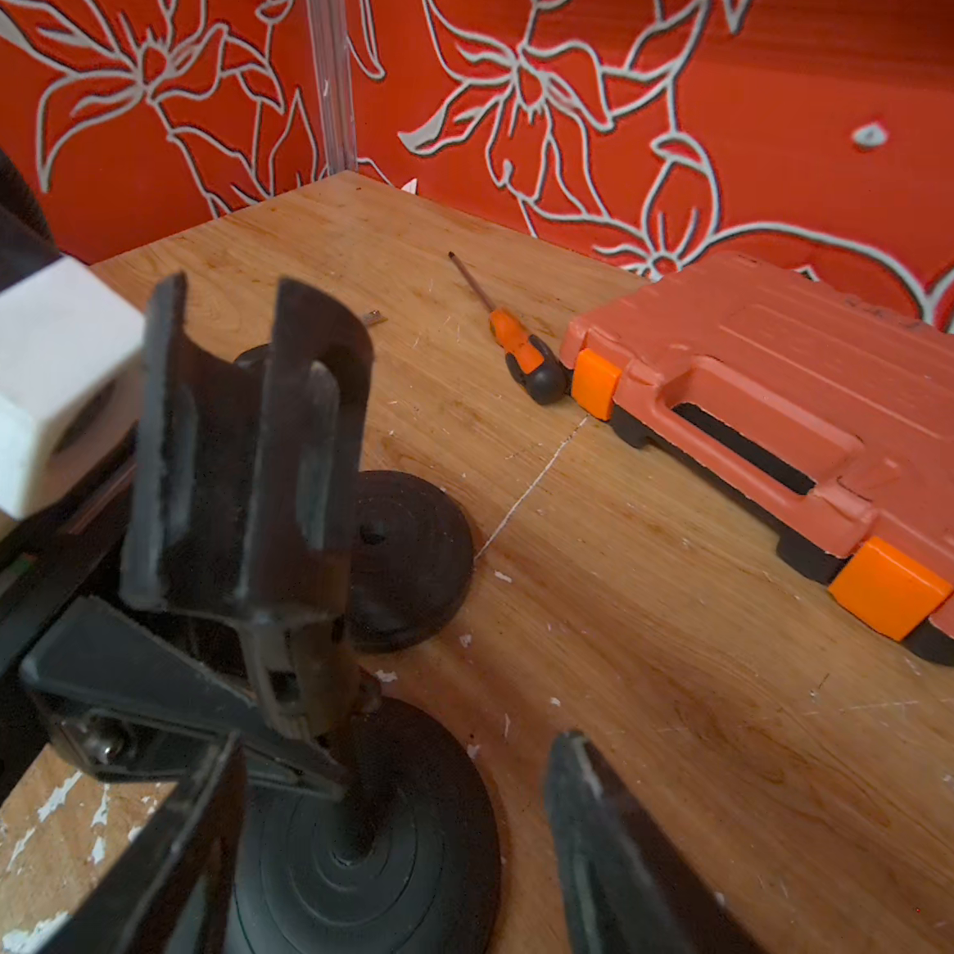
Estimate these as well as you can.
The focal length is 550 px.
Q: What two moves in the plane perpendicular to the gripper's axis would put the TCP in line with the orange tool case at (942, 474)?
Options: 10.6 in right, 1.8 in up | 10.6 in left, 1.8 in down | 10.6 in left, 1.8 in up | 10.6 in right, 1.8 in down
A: 10.6 in right, 1.8 in down
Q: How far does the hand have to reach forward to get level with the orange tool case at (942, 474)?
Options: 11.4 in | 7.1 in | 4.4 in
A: 7.1 in
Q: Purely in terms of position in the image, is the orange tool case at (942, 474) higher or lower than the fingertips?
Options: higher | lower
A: higher
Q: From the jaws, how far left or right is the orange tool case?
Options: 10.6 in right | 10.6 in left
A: 10.6 in right
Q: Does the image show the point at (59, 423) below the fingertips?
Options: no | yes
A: no
